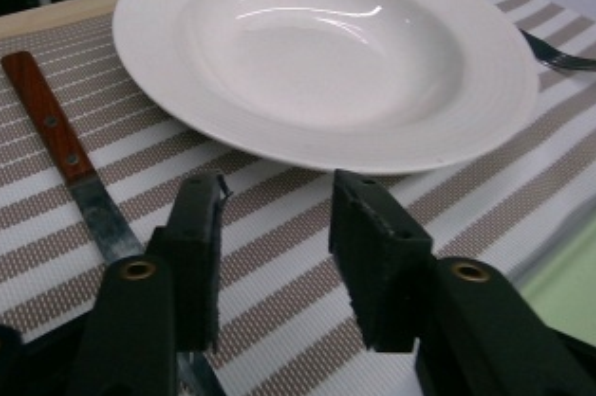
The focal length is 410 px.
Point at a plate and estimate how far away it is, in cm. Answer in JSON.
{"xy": [329, 57], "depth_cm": 24.5}
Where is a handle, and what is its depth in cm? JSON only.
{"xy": [18, 63], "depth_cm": 21.9}
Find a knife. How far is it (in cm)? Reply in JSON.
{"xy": [118, 245], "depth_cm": 16.3}
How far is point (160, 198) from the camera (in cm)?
17.9
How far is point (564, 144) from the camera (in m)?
0.218
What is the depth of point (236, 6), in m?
0.253
